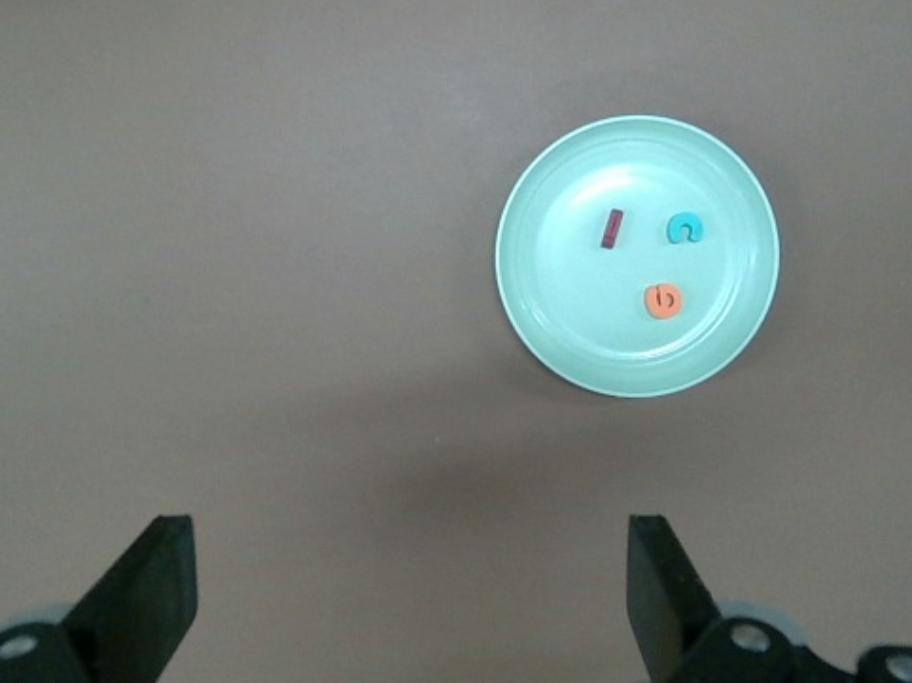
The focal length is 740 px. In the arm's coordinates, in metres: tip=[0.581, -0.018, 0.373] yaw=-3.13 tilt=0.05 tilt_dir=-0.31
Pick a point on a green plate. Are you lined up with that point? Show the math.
Green plate: at (598, 313)
Spot straight below the gripper: (473, 302)
Error right in the picture ≈ 0.091 m
Error up in the picture ≈ -0.008 m
Picture right, in the arm's axes = (cos(yaw), sin(yaw)) = (cos(-3.13), sin(-3.13)) = (-1.000, -0.012)
Picture up, in the arm's axes = (-sin(yaw), cos(yaw)) = (0.012, -1.000)
Move = error right × picture right + error up × picture up = 0.091 × (-1.000, -0.012) + (-0.008) × (0.012, -1.000) = (-0.091, 0.007) m
New position = tip + move = (0.581, -0.018) + (-0.091, 0.007) = (0.490, -0.011) m
Distance to move = √((-0.091)² + 0.007²) = 0.091 m
Lined up (within 0.02 m)? 0.091 ≥ 0.02, so no
